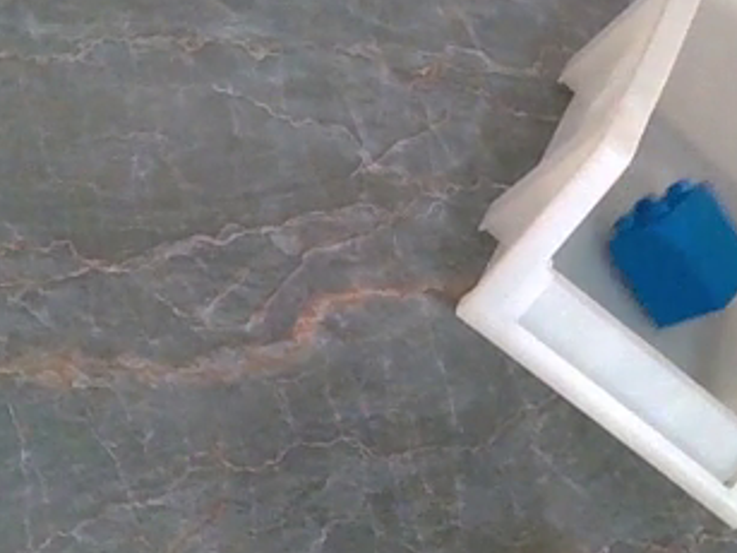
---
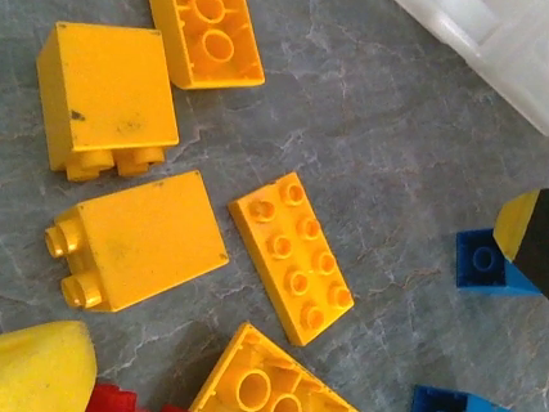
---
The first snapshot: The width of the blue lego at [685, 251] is 1.8 in.
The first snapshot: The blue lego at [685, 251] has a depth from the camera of 13.2 in.
